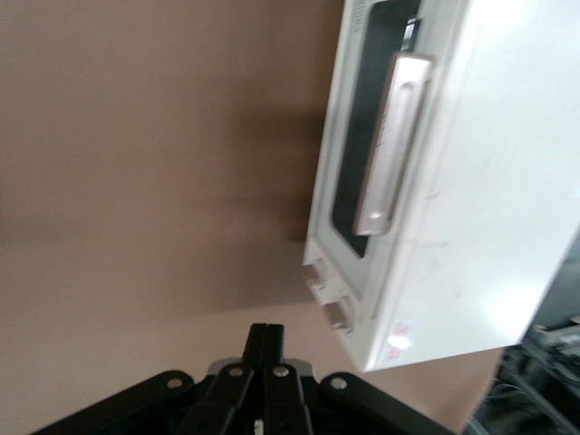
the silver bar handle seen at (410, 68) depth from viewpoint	22.9cm
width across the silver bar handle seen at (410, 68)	2.7cm
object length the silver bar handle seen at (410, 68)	13.3cm
